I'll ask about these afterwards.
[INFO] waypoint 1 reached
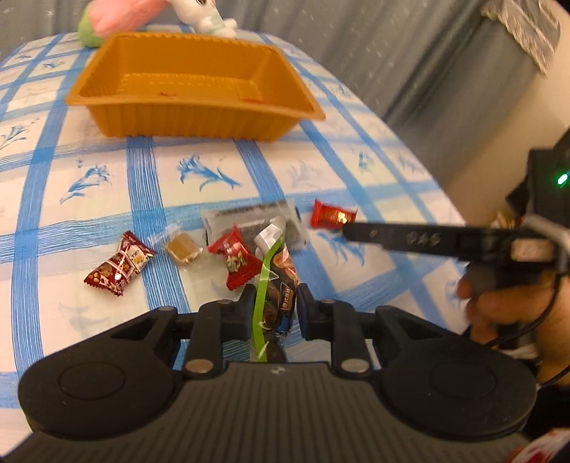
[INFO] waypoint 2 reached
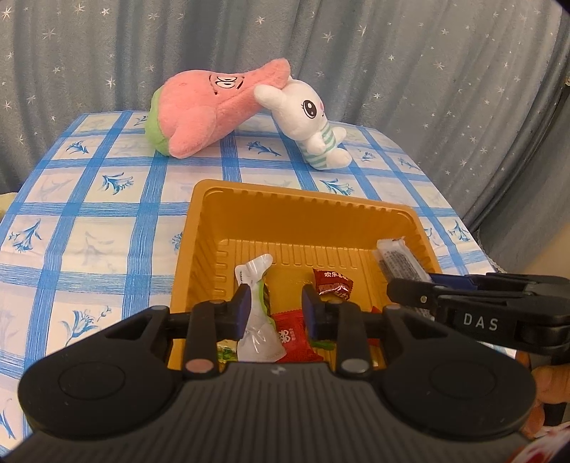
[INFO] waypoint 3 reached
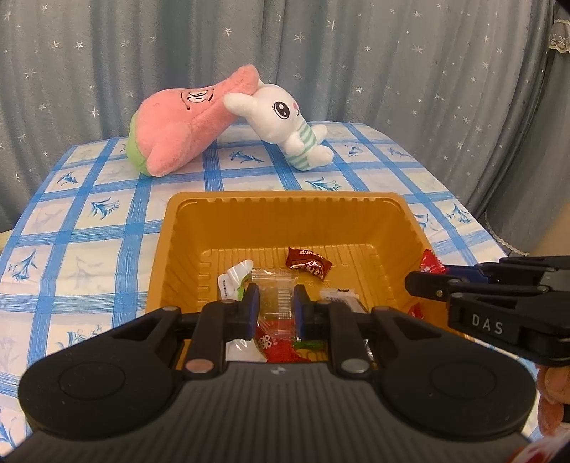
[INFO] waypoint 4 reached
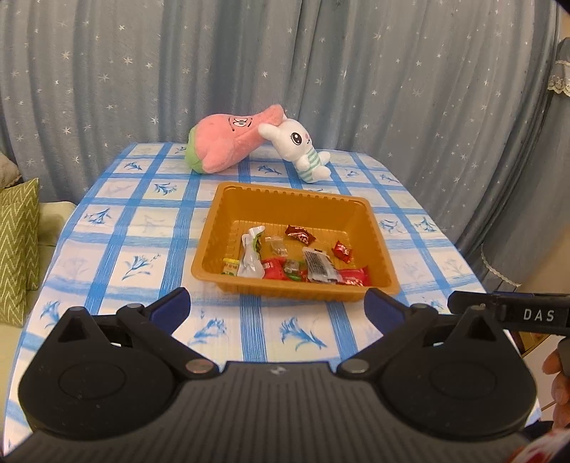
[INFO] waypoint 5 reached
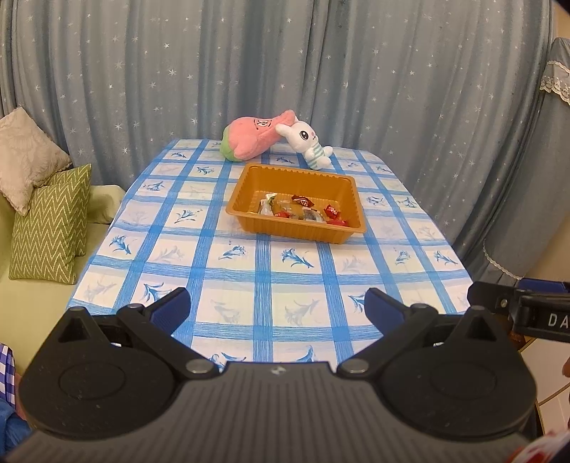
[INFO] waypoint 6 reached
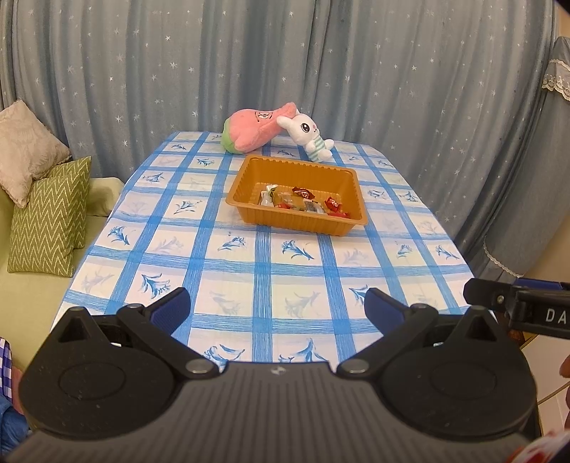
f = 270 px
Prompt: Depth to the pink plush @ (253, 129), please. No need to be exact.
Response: around 74 cm

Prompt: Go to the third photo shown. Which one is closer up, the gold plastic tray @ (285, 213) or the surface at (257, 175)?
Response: the gold plastic tray @ (285, 213)

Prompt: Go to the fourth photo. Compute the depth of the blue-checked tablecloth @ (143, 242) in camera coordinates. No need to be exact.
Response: around 41 cm

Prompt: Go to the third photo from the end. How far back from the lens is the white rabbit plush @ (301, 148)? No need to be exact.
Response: around 57 cm

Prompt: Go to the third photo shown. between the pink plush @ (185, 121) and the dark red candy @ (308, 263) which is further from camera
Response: the pink plush

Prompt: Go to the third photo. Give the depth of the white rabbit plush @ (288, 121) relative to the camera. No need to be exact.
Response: around 38 cm

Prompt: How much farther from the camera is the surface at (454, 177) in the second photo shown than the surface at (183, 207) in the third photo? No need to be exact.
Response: 71 cm

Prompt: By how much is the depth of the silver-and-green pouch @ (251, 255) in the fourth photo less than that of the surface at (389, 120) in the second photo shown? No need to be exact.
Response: 35 cm

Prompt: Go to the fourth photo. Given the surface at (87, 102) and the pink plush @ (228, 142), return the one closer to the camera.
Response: the pink plush @ (228, 142)

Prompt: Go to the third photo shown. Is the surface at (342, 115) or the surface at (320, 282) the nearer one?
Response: the surface at (320, 282)

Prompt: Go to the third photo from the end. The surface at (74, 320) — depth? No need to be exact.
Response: around 7 cm

